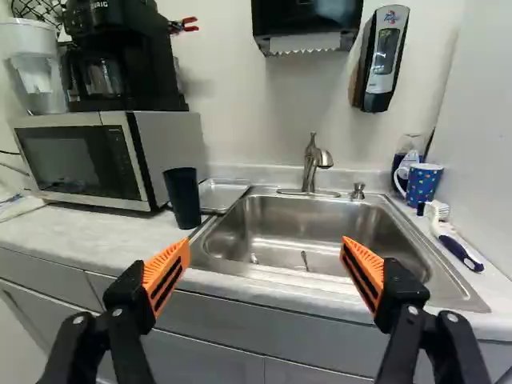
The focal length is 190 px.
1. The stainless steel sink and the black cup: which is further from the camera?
The stainless steel sink.
